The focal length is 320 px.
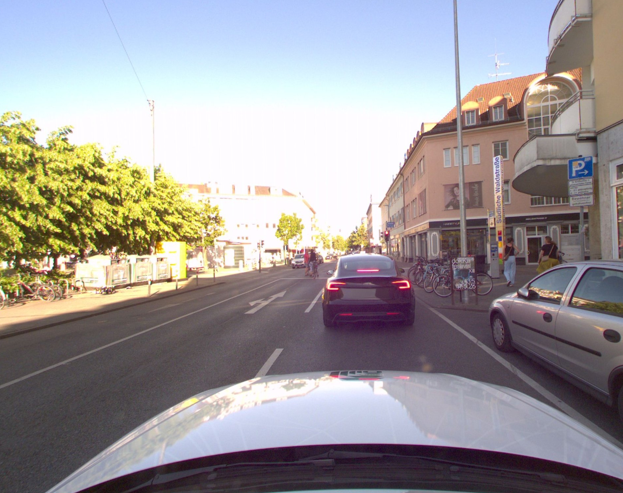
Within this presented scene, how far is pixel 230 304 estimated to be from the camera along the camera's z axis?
1011 centimetres

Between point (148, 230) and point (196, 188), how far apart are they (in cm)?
6856

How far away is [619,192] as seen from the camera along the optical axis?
23.7 feet

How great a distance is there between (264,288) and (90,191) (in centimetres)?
885

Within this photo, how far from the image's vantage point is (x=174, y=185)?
21.4 m

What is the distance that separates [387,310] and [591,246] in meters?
9.08

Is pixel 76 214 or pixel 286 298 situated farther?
pixel 76 214

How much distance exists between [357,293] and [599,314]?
367 centimetres

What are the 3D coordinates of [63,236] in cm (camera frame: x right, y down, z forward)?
(-1104, -42, 1608)

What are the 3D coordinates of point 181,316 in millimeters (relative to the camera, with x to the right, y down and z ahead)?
(-3275, 1772, 8734)

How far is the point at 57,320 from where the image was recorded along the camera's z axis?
9535mm

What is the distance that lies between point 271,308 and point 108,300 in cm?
773

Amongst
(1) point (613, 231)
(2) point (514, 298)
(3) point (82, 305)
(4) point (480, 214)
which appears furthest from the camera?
(4) point (480, 214)

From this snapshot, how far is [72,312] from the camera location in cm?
1079

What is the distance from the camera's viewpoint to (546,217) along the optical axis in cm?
2200

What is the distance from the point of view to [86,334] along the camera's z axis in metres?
7.36

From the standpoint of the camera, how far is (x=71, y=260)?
54.2 ft

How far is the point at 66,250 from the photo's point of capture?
50.3 ft

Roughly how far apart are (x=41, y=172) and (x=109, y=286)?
198 inches

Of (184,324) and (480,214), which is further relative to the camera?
(480,214)

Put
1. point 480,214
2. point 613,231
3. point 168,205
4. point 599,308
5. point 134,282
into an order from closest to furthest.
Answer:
point 599,308, point 613,231, point 134,282, point 168,205, point 480,214

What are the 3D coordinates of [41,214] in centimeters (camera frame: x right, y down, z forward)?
(-1011, -119, 1359)

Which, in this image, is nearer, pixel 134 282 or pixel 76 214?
pixel 76 214
